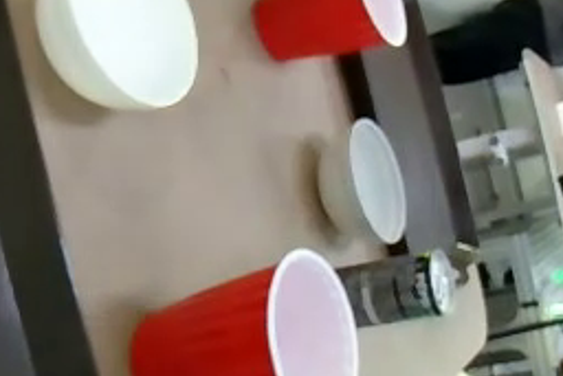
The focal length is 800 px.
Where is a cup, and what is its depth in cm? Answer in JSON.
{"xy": [262, 344], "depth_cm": 38.7}
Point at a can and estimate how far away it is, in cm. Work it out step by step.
Location: (394, 289)
Edges: (393, 259), (404, 320)
Size in pixels = √((404 − 393)² + (320 − 259)²) = 62 px
Physical size ≈ 4.7 cm
Depth = focal length × physical size ÷ size in pixels = 800 × 4.7 ÷ 62 = 60.6 cm
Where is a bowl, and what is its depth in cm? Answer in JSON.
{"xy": [115, 18], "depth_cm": 41.6}
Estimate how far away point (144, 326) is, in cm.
46.0
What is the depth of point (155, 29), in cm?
44.6
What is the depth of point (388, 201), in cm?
72.1
